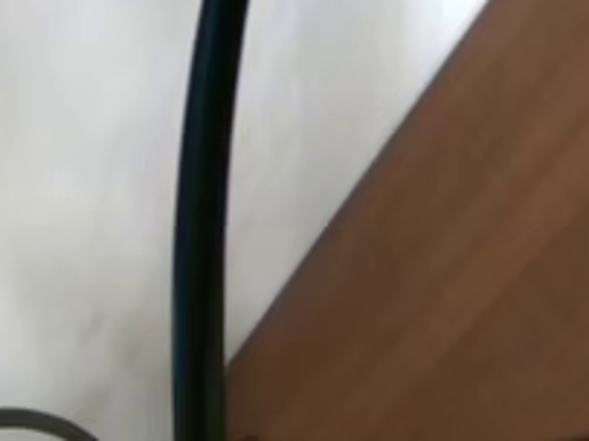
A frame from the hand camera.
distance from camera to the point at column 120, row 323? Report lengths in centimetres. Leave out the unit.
77.1
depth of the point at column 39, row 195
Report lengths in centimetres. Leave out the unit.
60.2
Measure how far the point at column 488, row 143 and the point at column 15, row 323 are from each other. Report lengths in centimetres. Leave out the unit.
37.1
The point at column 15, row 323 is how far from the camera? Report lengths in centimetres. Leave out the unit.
70.4
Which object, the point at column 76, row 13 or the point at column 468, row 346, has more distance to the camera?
point at column 468, row 346
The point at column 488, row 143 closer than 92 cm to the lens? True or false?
True.
